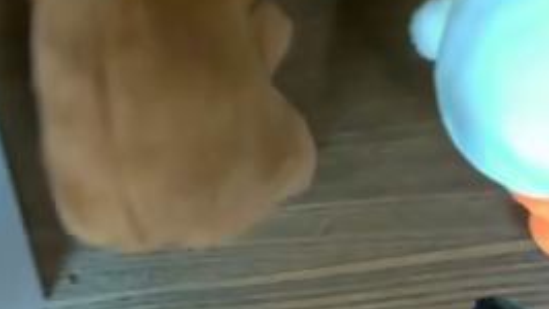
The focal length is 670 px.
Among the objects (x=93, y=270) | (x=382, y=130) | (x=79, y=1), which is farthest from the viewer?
(x=93, y=270)

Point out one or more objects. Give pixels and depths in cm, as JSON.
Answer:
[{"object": "fuzzy brown plush", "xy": [166, 79], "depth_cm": 16.7}]

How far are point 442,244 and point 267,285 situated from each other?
2.63 inches

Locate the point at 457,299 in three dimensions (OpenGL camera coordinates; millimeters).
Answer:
(65, -52, -268)

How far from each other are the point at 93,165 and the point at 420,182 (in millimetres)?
128

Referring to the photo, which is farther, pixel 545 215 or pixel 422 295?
pixel 422 295

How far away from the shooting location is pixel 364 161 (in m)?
0.256

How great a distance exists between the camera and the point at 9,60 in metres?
0.255

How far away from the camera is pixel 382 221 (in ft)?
0.859

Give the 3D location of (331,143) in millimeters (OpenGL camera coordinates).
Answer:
(20, 5, -254)

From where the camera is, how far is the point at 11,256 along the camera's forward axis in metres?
0.262

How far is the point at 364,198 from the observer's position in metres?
0.260

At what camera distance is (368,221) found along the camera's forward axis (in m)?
0.262

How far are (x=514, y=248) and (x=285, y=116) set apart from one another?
0.351 feet

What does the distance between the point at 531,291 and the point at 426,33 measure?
10.5cm

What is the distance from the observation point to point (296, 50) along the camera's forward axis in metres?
0.245

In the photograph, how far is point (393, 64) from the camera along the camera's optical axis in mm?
244

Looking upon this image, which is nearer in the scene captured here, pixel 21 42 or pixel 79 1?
pixel 79 1
